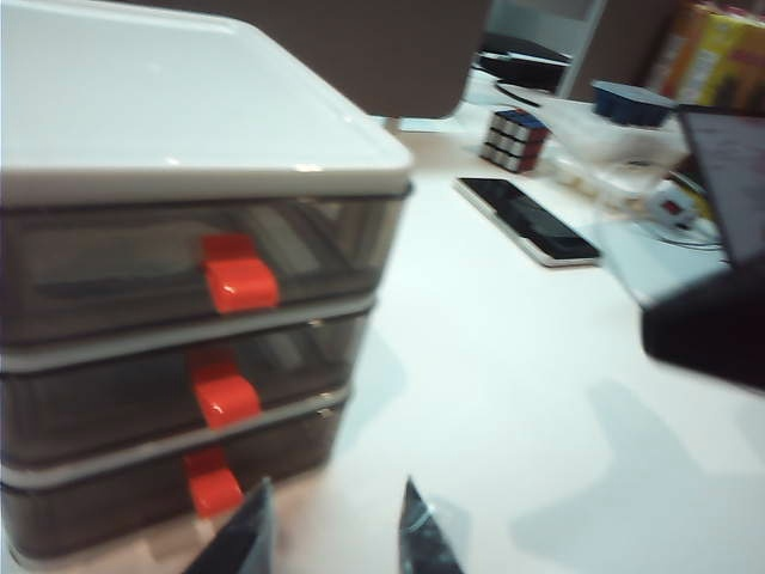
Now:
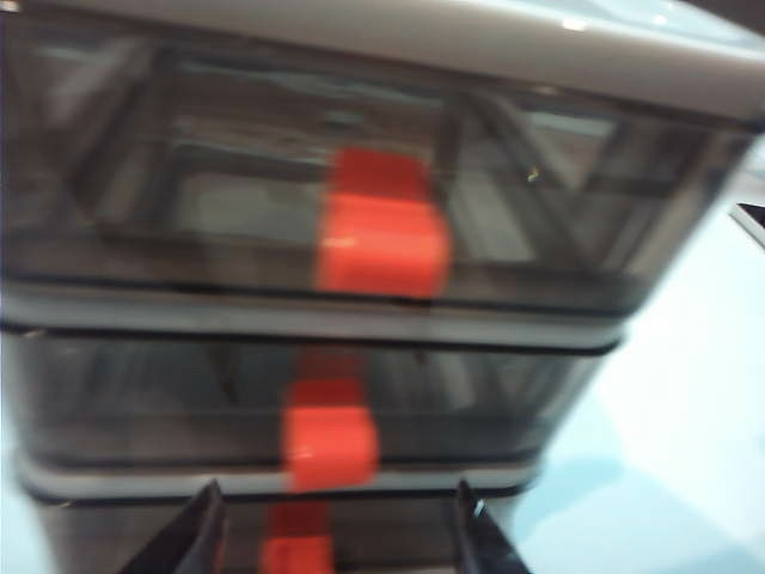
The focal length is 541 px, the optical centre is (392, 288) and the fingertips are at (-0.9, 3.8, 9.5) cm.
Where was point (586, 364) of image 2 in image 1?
[361, 320]
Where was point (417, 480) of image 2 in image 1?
[281, 413]
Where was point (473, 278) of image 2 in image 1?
[291, 286]
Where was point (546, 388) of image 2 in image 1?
[344, 339]
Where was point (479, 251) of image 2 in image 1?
[290, 269]
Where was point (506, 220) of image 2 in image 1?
[300, 245]
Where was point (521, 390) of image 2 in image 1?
[330, 344]
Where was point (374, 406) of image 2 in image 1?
[245, 374]
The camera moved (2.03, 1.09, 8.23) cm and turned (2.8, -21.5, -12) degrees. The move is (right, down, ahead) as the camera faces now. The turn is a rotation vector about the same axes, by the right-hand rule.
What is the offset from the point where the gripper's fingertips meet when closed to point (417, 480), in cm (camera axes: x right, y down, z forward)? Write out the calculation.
Same point in image 1: (281, 413)
Lens distortion: small
With the camera's turn undone = (281, 413) rotated by (-2.8, 21.5, 12) degrees = (458, 435)
Shift in y = 435 - 480 = -45 px
Pixels from centre = 435 - 288 = 147 px
Depth = (focal length * move down - pixels from centre * move ahead) / shift = (541 * 1.09 - 147 * 8.23) / (-45) = (589.69 - 1209.81) / (-45) = -620.12 / (-45) = 13.8 cm
Right of the camera = (x - centre x) * depth / focal length = (417 - 392) * 13.8 / 541 = 0.6 cm
Down from the camera = (y - centre y) * depth / focal length = (480 - 288) * 13.8 / 541 = 4.9 cm
Offset = (right, down, depth) - fingertips = (0.6, 4.9, 13.8) - (-0.9, 3.8, 9.5) = (1.5, 1.1, 4.3) cm
Is that point where the fingertips would close? no
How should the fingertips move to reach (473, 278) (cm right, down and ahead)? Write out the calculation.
Same point in image 1: (291, 286)
Lens distortion: small
With the camera's turn undone = (291, 286) rotated by (-2.8, 21.5, 12) degrees = (495, 313)
Shift in y = 313 - 278 = 35 px
Pixels from centre = 313 - 288 = 25 px
Depth = (focal length * move down - pixels from centre * move ahead) / shift = (541 * 1.09 - 25 * 8.23) / 35 = (589.69 - 205.75) / 35 = 383.94 / 35 = 11.0 cm
Right of the camera = (x - centre x) * depth / focal length = (473 - 392) * 11.0 / 541 = 1.6 cm
Down from the camera = (y - centre y) * depth / focal length = (278 - 288) * 11.0 / 541 = -0.2 cm
Offset = (right, down, depth) - fingertips = (1.6, -0.2, 11.0) - (-0.9, 3.8, 9.5) = (2.5, -4.0, 1.5) cm
Is that point where the fingertips would close? no
